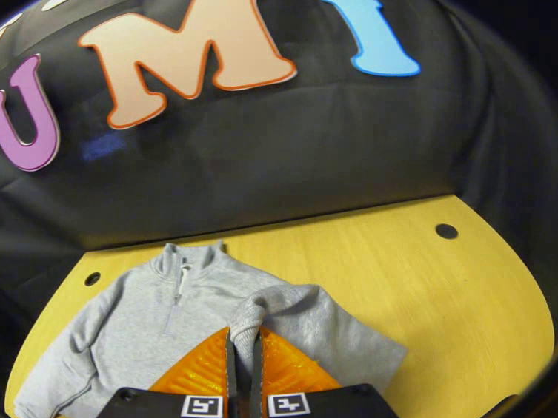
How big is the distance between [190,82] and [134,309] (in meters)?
0.507

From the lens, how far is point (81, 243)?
0.519 m

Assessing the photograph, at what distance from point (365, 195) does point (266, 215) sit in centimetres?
24.0

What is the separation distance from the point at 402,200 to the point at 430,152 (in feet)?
0.546

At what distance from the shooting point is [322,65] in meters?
0.376

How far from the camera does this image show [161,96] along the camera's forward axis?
1.192 feet

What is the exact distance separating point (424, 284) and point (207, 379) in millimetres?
393

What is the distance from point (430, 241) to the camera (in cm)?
42.7

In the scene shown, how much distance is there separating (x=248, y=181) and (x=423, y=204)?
0.457 m

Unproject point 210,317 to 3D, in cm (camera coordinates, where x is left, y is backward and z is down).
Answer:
(10.3, -32.7, 19.4)

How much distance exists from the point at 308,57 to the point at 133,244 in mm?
674

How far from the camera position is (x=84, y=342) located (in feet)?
0.820

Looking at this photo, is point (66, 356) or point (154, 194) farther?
point (154, 194)

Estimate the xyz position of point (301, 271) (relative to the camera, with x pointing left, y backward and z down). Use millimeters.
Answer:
(-45, -425, 129)

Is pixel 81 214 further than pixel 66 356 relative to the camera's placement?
Yes

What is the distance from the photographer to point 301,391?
0.065 m

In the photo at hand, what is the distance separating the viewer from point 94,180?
0.425 meters

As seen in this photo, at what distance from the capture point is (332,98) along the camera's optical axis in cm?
41.6

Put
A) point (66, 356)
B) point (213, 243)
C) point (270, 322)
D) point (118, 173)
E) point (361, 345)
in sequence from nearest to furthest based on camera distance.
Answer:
1. point (270, 322)
2. point (361, 345)
3. point (66, 356)
4. point (118, 173)
5. point (213, 243)

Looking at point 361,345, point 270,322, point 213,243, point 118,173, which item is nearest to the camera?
point 270,322

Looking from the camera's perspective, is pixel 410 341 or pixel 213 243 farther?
pixel 213 243

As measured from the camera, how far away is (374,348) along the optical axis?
0.169 m

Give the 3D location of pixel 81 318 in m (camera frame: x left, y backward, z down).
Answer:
(0.396, -0.310, 0.248)
